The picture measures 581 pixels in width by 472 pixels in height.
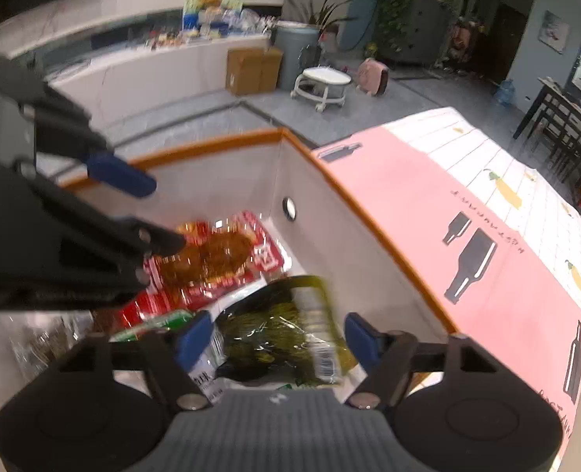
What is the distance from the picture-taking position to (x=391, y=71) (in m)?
2.40

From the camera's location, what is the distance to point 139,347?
2.98 inches

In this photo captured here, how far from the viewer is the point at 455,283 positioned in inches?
12.24

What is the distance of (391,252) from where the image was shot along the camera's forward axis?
17.2 centimetres

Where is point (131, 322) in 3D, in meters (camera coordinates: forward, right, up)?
(0.195, -0.123, -0.066)

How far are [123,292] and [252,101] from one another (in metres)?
1.50

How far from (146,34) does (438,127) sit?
1.50 metres

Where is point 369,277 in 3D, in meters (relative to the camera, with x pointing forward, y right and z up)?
(0.193, 0.054, -0.028)

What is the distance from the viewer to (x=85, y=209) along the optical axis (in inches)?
3.41

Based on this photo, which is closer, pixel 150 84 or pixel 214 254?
pixel 214 254

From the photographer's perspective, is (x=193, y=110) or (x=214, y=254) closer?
(x=214, y=254)

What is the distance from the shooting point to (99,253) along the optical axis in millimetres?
84

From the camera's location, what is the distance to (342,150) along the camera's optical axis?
45.0 cm

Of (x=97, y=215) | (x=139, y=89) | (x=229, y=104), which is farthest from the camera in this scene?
(x=229, y=104)

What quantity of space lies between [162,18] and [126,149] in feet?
2.75

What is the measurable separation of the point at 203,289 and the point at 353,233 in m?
0.12

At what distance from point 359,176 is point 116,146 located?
3.497 ft

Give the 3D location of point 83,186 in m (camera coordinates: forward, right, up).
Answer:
(0.168, -0.146, 0.037)

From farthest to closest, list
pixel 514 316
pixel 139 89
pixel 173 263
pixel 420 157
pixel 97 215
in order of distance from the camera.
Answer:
pixel 139 89
pixel 420 157
pixel 514 316
pixel 173 263
pixel 97 215

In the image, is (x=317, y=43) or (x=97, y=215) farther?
(x=317, y=43)

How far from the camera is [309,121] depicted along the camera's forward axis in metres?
1.34

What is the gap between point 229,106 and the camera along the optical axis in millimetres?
1338

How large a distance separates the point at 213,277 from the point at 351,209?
0.402 ft
